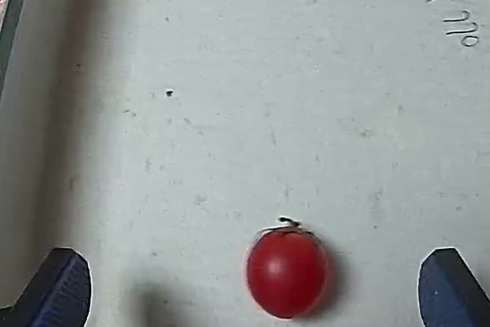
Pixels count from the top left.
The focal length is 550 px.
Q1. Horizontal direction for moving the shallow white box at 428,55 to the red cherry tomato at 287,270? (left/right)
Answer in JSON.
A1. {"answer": "left"}

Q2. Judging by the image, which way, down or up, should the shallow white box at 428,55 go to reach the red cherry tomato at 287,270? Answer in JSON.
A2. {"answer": "down"}

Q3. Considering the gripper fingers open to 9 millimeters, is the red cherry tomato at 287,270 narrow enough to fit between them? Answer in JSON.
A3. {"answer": false}

